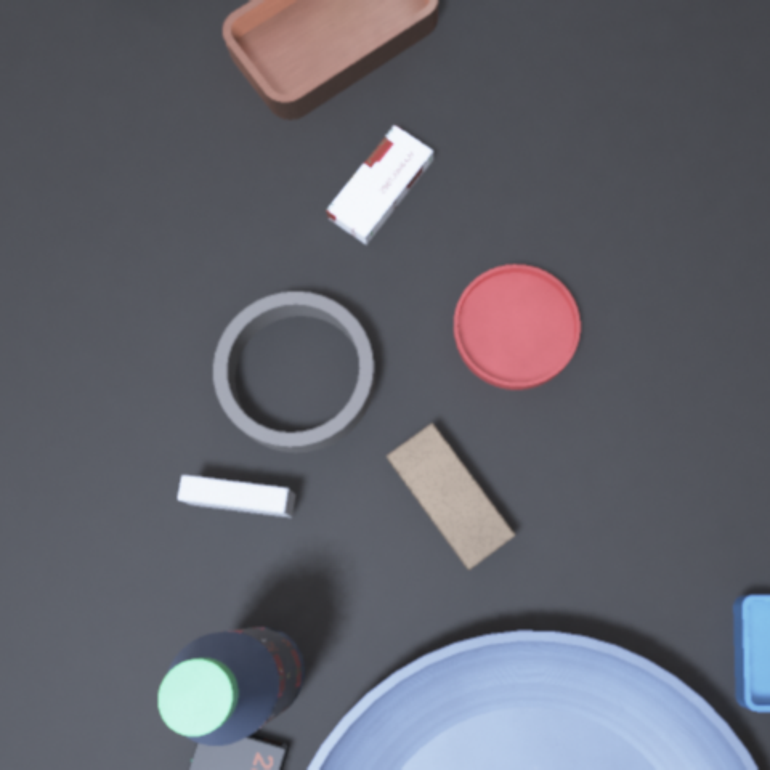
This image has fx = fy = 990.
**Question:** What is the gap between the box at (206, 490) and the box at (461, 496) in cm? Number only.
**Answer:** 6

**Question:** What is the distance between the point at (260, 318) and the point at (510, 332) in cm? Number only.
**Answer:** 15

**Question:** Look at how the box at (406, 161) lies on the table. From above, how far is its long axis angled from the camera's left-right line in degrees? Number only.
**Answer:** 53

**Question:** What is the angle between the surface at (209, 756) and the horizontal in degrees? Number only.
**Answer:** 0

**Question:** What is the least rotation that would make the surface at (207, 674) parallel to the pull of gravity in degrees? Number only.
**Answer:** 89

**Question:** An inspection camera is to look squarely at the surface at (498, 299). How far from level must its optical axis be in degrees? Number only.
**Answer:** 90

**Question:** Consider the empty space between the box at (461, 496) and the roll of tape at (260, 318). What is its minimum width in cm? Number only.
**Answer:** 3

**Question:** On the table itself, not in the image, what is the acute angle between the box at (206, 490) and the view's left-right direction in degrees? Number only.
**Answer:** 8

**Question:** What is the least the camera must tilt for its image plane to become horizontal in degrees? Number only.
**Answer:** 13

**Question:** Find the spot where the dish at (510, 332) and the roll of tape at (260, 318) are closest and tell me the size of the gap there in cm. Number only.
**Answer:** 5

